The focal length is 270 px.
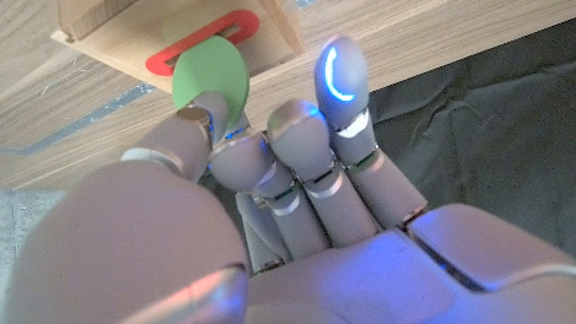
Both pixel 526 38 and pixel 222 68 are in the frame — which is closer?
pixel 222 68

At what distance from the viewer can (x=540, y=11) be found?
366 mm

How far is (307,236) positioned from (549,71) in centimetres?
49.4

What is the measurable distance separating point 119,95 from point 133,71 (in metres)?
0.21

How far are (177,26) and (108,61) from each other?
0.04 meters

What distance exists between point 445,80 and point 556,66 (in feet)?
0.45

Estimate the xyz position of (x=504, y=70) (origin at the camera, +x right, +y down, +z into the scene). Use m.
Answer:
(0.321, -0.123, 0.422)

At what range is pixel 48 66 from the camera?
25.7 centimetres

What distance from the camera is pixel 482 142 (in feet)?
1.38

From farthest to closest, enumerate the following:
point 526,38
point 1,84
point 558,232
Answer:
point 526,38 > point 558,232 > point 1,84

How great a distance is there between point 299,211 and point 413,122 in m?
0.42

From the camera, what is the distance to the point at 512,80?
41.7 centimetres

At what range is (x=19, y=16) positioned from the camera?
0.674 feet

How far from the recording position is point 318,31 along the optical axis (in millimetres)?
301

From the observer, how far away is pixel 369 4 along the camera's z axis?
281 mm

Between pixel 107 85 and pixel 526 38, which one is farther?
pixel 526 38

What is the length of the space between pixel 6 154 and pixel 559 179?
2.570ft

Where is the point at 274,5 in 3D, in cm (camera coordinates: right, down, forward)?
(-0.7, -6.7, 13.4)

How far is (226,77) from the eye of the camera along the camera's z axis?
0.12 metres

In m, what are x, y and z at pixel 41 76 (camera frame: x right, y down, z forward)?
(-0.237, -0.074, 0.266)

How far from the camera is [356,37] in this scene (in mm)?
326

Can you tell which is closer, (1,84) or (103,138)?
(1,84)

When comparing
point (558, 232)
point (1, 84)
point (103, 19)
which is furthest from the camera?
point (558, 232)
